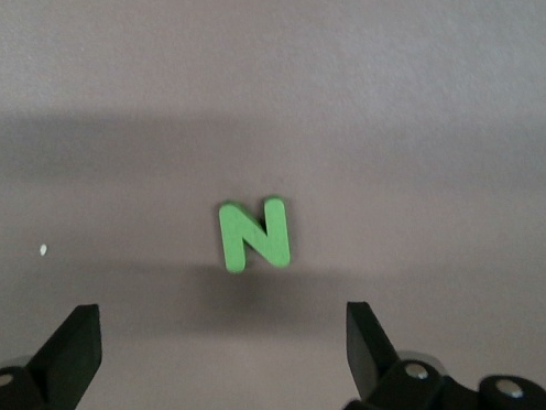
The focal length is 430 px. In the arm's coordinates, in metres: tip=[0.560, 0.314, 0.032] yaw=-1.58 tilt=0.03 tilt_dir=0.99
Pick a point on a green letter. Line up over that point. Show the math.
Green letter: pixel (240, 228)
Where the gripper would land: (229, 273)
Error right in the picture ≈ 0.006 m
Error up in the picture ≈ 0.024 m
Picture right, in the arm's axes = (cos(yaw), sin(yaw)) = (cos(-1.58), sin(-1.58)) = (-0.009, -1.000)
Picture up, in the arm's axes = (-sin(yaw), cos(yaw)) = (1.000, -0.009)
Move = error right × picture right + error up × picture up = 0.006 × (-0.009, -1.000) + 0.024 × (1.000, -0.009) = (0.024, -0.006) m
Goal = tip + move = (0.560, 0.314) + (0.024, -0.006) = (0.584, 0.308) m
Length of the move = √(0.024² + (-0.006)²) = 0.025 m
Lined up already (within 0.02 m)? 0.025 ≥ 0.02, so no
